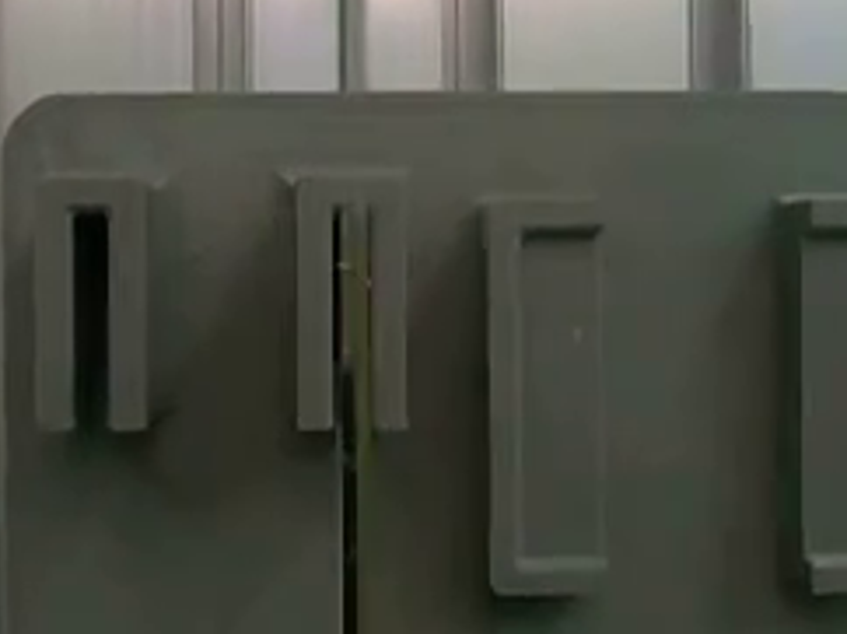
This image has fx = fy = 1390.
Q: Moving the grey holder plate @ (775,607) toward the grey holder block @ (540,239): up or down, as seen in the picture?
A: up
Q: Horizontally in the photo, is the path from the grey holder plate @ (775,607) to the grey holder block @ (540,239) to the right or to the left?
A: left
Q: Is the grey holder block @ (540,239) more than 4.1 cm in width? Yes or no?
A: no
